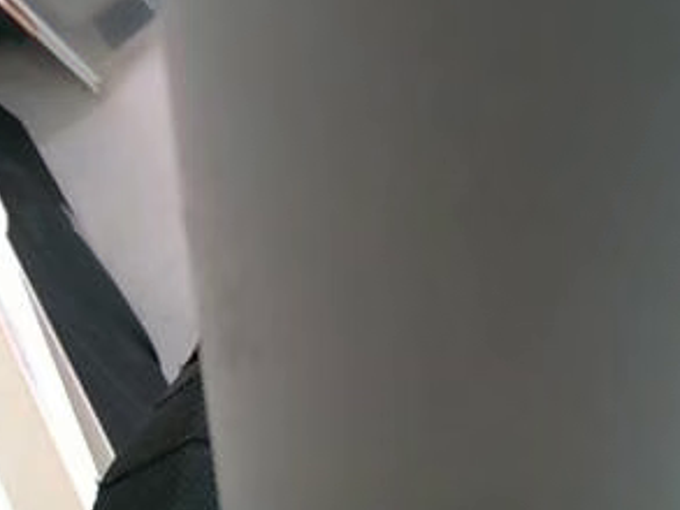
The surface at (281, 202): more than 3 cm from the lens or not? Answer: Yes.
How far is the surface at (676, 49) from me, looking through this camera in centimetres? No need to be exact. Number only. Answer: 4
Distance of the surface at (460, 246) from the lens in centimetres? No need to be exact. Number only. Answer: 4
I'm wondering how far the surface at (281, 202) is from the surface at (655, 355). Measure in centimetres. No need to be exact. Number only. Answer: 2
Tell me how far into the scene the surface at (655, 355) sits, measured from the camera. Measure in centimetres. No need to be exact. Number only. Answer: 5
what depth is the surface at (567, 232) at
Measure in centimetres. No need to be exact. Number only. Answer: 4
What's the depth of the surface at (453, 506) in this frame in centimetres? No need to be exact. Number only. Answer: 5
